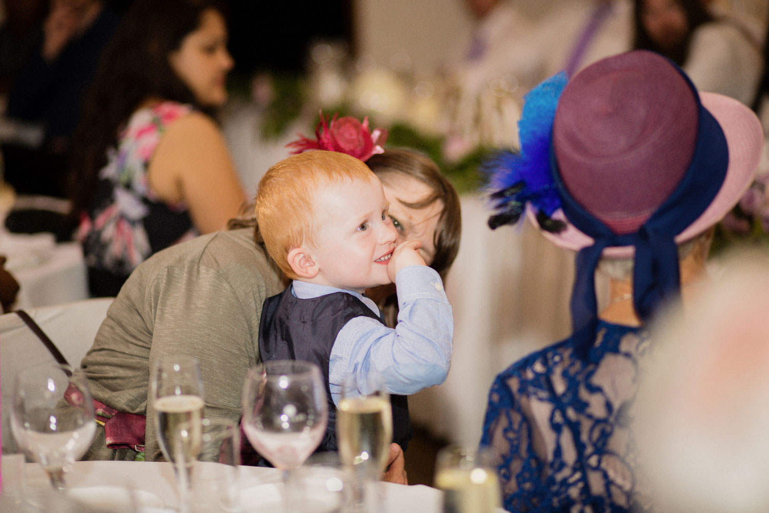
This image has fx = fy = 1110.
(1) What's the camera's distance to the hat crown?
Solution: 4.3 ft
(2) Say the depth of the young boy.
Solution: 4.3 ft
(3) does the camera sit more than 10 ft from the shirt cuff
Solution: Nope
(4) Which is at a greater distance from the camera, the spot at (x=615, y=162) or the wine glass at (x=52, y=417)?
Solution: The spot at (x=615, y=162)
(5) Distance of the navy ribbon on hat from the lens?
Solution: 4.4 ft
